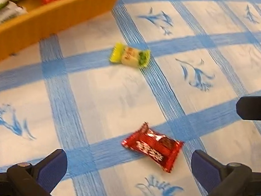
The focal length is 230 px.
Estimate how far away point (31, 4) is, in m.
0.317
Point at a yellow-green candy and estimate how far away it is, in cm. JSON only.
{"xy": [129, 55], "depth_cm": 27.3}
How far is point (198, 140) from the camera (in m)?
0.238
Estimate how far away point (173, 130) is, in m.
0.240
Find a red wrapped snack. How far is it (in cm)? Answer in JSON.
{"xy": [153, 147], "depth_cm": 21.2}
